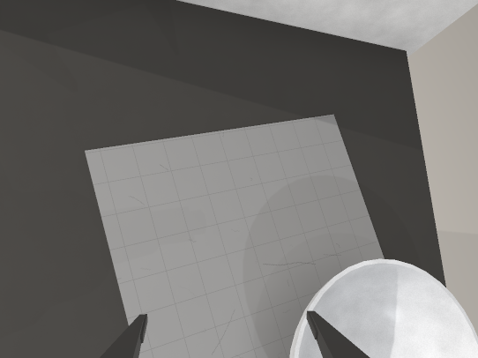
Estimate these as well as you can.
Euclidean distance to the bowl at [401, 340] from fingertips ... 218 mm
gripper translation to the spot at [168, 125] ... Left: 37 mm, up: 62 mm, forward: 170 mm
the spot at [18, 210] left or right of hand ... Left
